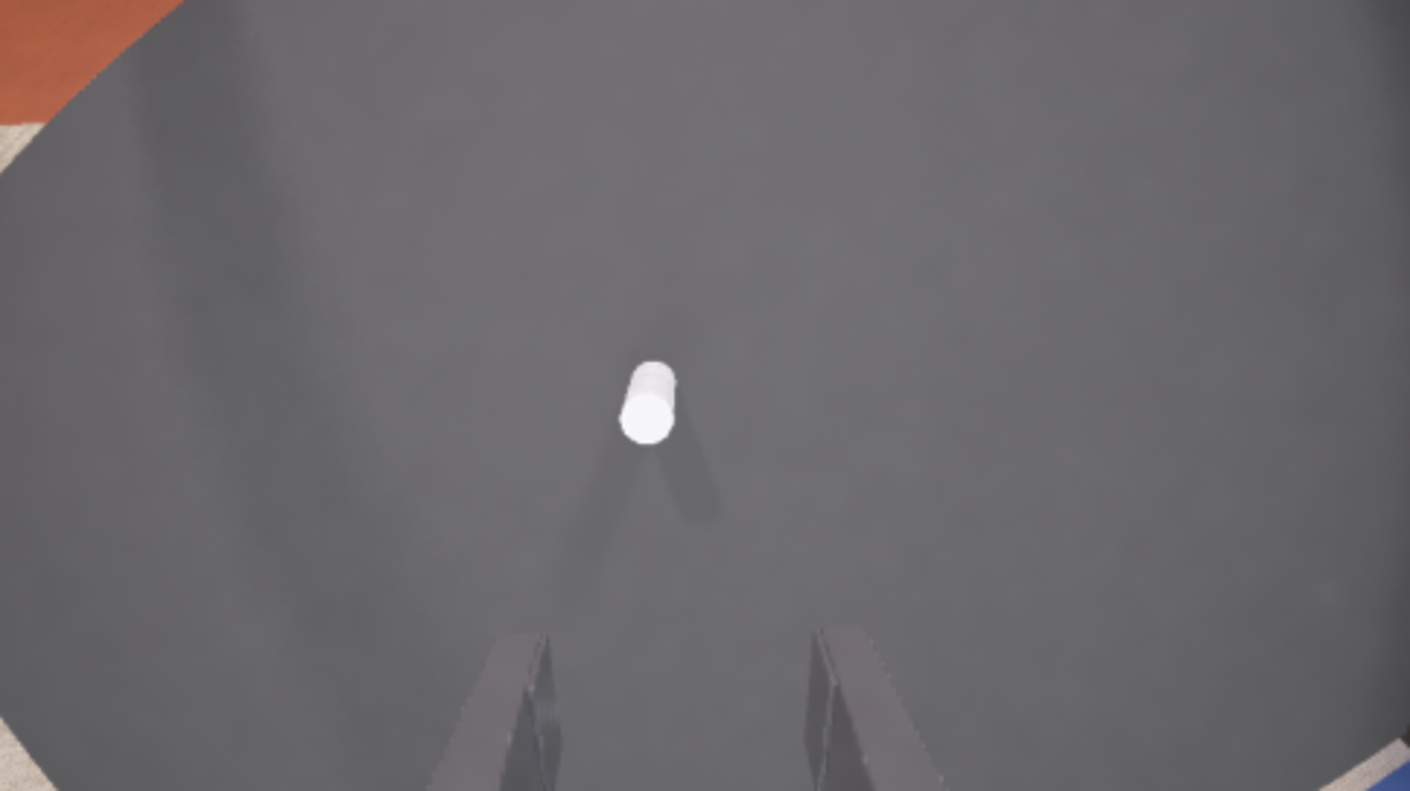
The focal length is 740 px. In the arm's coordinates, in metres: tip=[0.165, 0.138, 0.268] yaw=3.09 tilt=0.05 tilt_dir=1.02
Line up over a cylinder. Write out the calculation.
Cylinder: pixel (649, 404)
Going straight down, the gripper lands at: (686, 368)
Offset right in the image ~ -0.012 m
Offset up in the image ~ -0.001 m
Image right, in the arm's axes = (cos(yaw), sin(yaw)) = (cos(3.09), sin(3.09)) = (-0.999, 0.052)
Image up, in the arm's axes = (-sin(yaw), cos(yaw)) = (-0.052, -0.999)
Move = offset right * image right + offset up * image up = -0.012 * (-0.999, 0.052) + (-0.001) * (-0.052, -0.999) = (0.012, 0.000) m
New position = tip + move = (0.165, 0.138) + (0.012, 0.000) = (0.177, 0.138) m
Length of the move = sqrt(0.012**2 + 0.000**2) = 0.012 m
Lined up before moving (within 0.02 m)? 0.012 < 0.02, so yes
